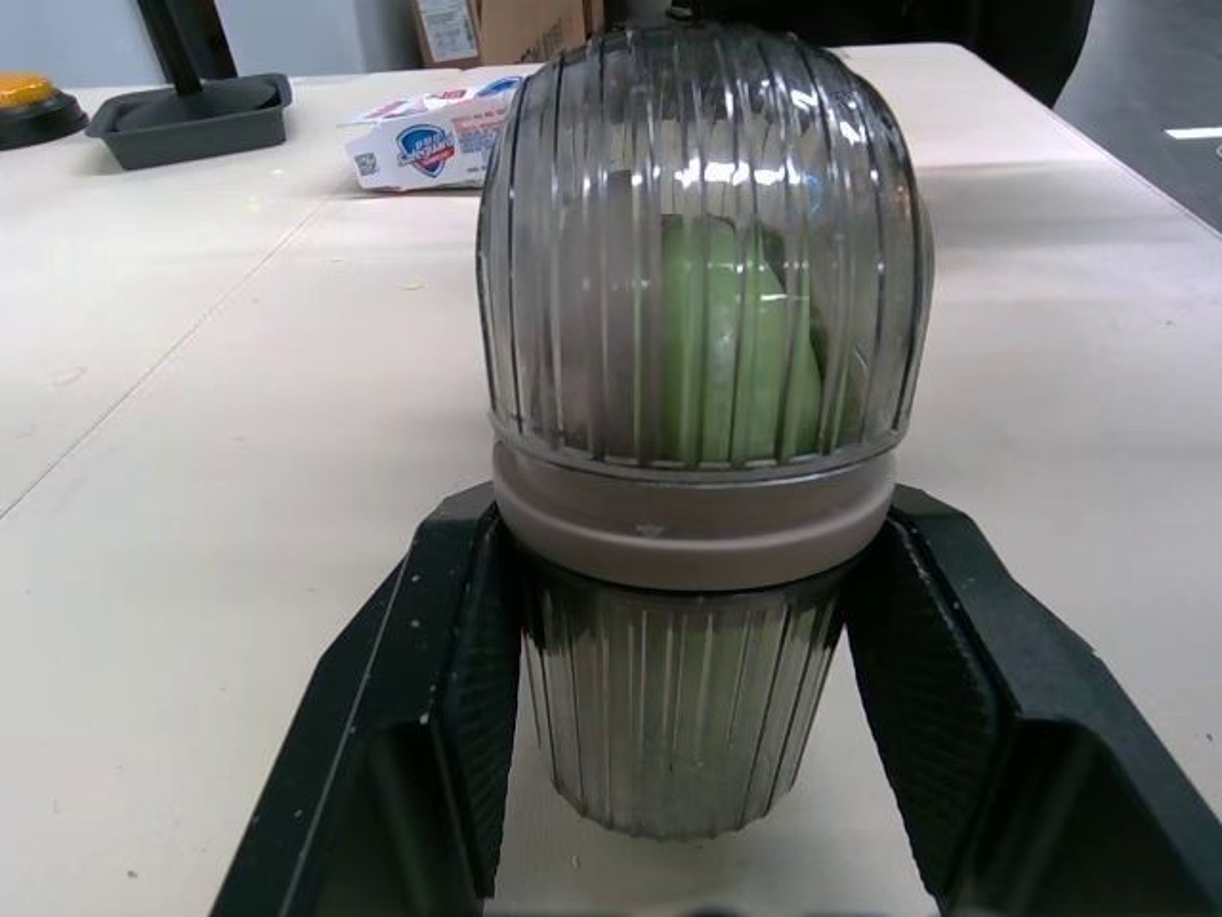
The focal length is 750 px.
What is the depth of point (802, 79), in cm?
7.1
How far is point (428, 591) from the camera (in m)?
0.069
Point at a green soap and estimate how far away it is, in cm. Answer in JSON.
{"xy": [722, 419], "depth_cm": 6.5}
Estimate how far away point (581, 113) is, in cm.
6.9
